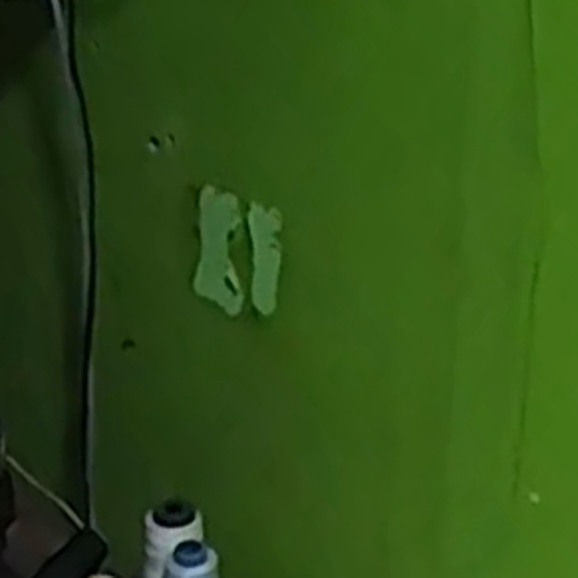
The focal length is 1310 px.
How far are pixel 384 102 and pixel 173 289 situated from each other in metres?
0.280

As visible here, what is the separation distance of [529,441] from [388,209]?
0.506ft

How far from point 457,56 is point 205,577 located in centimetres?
37.2

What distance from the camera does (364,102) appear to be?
74.5 centimetres

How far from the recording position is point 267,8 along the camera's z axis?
78.9 centimetres

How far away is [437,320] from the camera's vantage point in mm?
747

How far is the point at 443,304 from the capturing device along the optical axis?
0.736 meters

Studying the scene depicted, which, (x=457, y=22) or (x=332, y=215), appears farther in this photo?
(x=332, y=215)

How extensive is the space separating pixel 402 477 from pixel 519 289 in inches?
7.00

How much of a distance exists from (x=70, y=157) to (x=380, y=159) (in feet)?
0.850

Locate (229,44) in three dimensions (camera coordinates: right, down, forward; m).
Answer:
(-0.037, -0.153, 0.822)

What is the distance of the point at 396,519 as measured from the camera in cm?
81.1

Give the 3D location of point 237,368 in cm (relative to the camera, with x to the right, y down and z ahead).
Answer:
(-3.7, 5.6, 92.3)

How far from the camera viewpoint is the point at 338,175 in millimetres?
784

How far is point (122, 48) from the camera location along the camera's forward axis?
2.857 feet

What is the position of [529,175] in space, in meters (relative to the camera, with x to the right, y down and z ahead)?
(0.120, -0.057, 0.662)

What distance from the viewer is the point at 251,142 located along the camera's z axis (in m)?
0.831

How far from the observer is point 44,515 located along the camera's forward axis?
0.979m

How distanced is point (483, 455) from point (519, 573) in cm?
7.0
